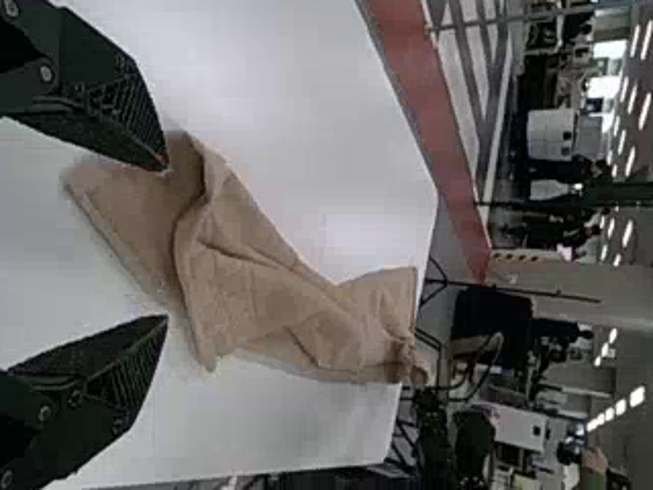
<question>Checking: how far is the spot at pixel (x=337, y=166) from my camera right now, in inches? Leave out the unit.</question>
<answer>23.6</answer>
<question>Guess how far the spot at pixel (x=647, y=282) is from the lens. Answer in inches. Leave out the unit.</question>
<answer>228.2</answer>
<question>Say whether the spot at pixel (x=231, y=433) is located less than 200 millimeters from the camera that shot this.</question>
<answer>no</answer>
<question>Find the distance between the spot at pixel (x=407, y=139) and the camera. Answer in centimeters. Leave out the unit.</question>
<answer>82.6</answer>
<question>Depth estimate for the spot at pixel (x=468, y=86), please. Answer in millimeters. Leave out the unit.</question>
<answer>4802</answer>
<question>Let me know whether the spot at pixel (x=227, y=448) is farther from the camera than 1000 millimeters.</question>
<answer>no</answer>
